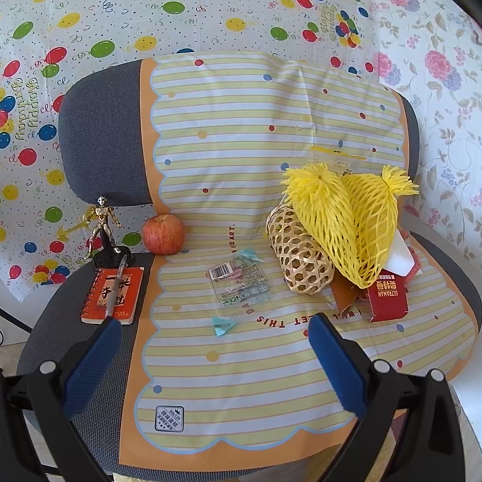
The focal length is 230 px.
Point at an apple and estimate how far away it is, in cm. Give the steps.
Position in the image: (163, 234)
Opposite edges: (142, 234), (184, 234)
Apparent size = 184 − 142 = 42 px
Physical size ≈ 7.4 cm
Depth = focal length × physical size / apparent size = 230 × 7.4 / 42 = 40.5 cm
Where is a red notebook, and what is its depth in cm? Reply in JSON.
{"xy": [94, 307], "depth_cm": 29.0}
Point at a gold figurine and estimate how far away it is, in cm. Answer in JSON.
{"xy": [100, 211], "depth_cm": 36.1}
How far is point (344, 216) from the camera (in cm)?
20.4
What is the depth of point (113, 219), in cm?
38.2
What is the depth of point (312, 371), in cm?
20.9
